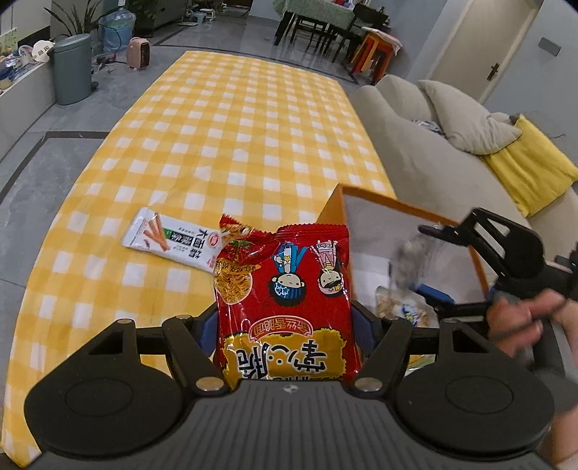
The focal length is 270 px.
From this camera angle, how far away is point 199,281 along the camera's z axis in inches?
11.47

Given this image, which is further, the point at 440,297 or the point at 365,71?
the point at 365,71

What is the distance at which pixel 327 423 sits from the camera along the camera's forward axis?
0.05 meters

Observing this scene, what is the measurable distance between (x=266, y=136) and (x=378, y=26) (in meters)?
2.99

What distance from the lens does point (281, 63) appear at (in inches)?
83.39

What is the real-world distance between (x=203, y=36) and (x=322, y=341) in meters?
3.27

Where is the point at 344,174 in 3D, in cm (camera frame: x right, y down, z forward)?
(10.5, -12.8, 50.0)

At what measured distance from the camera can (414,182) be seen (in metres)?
0.70

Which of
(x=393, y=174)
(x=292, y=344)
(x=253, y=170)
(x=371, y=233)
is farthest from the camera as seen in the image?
(x=393, y=174)

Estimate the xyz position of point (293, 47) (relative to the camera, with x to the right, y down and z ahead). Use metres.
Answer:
(0.045, -2.409, 2.707)

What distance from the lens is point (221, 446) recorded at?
3.9 cm

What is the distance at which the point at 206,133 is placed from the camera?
0.46 m

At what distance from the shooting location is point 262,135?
0.50 metres

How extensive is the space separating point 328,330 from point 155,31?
3.53 metres

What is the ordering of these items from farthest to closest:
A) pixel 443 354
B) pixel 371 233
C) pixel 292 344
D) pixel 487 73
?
pixel 487 73
pixel 371 233
pixel 292 344
pixel 443 354

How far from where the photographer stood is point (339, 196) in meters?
0.27

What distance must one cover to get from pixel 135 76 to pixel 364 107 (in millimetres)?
1476

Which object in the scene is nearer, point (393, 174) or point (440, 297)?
point (440, 297)

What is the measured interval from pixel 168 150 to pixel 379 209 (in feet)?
1.13

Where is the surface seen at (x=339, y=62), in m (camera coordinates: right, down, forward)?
(0.598, -2.178, 2.711)

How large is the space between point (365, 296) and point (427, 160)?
59.5 centimetres

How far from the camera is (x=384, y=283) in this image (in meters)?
0.37

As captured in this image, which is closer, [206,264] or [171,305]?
[171,305]
